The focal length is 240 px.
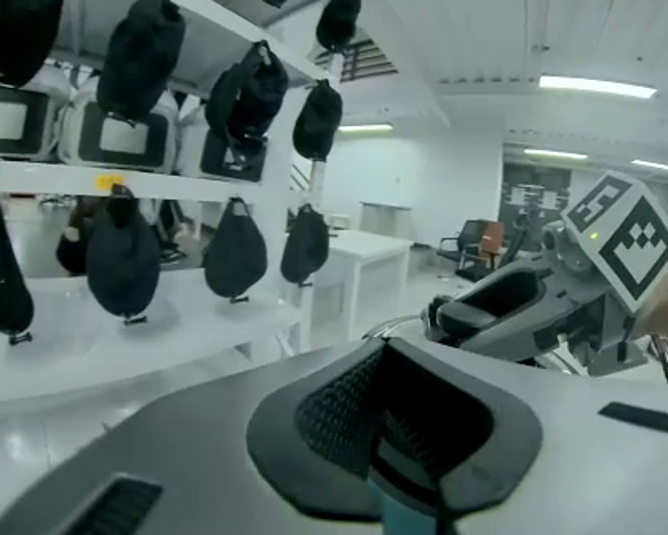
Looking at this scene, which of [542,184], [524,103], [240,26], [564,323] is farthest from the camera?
[542,184]

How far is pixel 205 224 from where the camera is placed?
3.38 metres

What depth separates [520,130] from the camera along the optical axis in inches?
122.20

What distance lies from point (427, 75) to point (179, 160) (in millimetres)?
3124

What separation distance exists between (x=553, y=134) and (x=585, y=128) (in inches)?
24.41

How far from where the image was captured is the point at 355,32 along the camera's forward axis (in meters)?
0.59

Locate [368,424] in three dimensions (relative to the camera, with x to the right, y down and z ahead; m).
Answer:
(0.012, 0.066, 0.095)

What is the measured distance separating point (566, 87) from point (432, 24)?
1484 mm

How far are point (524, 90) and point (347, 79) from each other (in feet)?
9.06

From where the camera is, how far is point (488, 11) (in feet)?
3.51

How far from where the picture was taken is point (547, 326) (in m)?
0.12

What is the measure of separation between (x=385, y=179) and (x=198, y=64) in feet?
13.28

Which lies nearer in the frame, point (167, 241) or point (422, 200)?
point (167, 241)

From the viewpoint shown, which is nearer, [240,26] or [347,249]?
[240,26]

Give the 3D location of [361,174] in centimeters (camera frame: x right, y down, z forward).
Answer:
(51.5, -181.3, 448.1)

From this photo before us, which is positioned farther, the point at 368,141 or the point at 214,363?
the point at 368,141

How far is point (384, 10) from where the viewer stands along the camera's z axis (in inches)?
54.46

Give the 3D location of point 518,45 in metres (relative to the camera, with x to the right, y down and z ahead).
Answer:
(1.769, -2.173, 1.308)

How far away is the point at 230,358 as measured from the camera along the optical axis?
1248mm

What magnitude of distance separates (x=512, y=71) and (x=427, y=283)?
9.859 ft

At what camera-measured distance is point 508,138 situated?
3.26 meters

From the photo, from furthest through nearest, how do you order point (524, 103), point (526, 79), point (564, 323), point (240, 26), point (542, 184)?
point (542, 184) > point (524, 103) > point (526, 79) > point (240, 26) > point (564, 323)

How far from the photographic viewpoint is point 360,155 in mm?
4438
